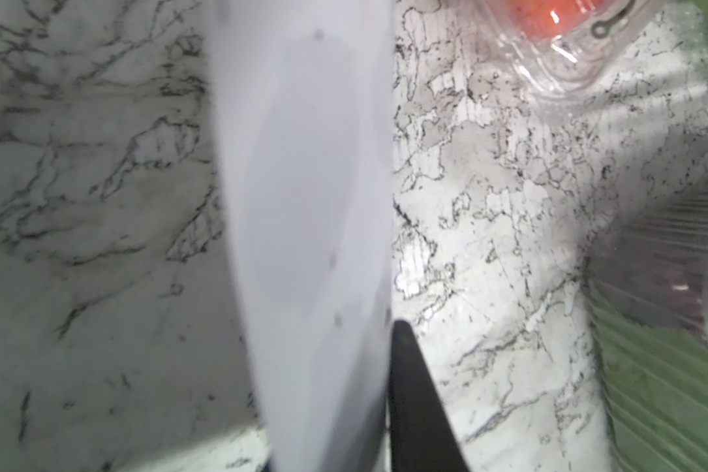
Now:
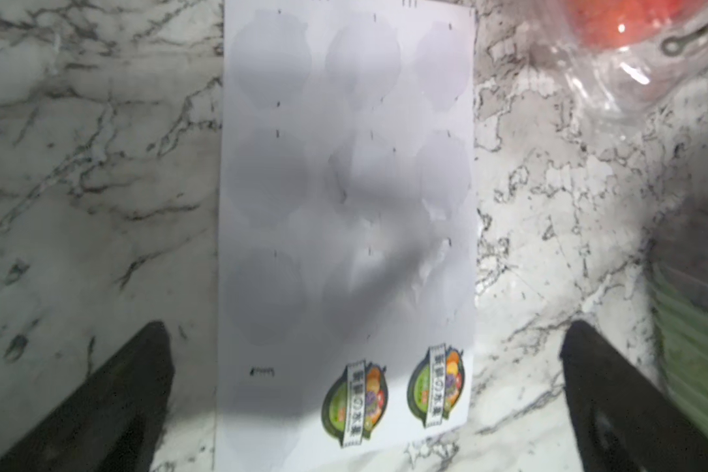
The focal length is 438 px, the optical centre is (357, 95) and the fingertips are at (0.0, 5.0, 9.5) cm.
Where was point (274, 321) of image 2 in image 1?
[218, 360]
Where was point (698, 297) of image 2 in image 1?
[629, 309]
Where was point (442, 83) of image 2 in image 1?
[386, 116]
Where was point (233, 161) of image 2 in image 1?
[181, 200]
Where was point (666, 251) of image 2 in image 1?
[600, 267]
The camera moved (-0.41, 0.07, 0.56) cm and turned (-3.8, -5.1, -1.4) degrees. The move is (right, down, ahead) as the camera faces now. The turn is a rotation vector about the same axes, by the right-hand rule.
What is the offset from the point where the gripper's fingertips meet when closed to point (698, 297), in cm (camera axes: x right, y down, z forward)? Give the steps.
In image 1: (629, 309)
Lens distortion: small
Without the rotation = (629, 309) rotated by (3.8, 5.1, 1.4) degrees = (671, 293)
Shift in x = 671 − 698 = -27 px
Pixels from centre = 671 − 357 = 314 px
Depth = (focal length × move right − pixels from centre × move ahead) / shift = (438 × (-0.41) − 314 × 0.56) / (-27) = (-179.58 − 175.84) / (-27) = -355.42 / (-27) = 13.2 cm
Right of the camera ≈ 10.3 cm
Down from the camera ≈ 5.7 cm
Offset = (right, down, depth) − fingertips = (10.3, 5.7, 13.2) − (0.0, 5.0, 9.5) = (10.3, 0.7, 3.7) cm
Between the fingers? no
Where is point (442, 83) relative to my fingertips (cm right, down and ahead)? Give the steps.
In image 1: (386, 116)
Lens distortion: small
Without the rotation = (386, 116) rotated by (3.8, 5.1, 1.4) degrees = (425, 88)
Shift in x = 425 − 442 = -17 px
Pixels from centre = 425 − 357 = 68 px
Depth = (focal length × move right − pixels from centre × move ahead) / shift = (438 × (-0.41) − 68 × 0.56) / (-17) = (-179.58 − 38.08) / (-17) = -217.66 / (-17) = 12.8 cm
Right of the camera = (x − centre x) × depth / focal length = (442 − 357) × 12.8 / 438 = 2.5 cm
Down from the camera = (y − centre y) × depth / focal length = (83 − 95) × 12.8 / 438 = -0.4 cm
Offset = (right, down, depth) − fingertips = (2.5, -0.4, 12.8) − (0.0, 5.0, 9.5) = (2.5, -5.4, 3.3) cm
Between the fingers? no
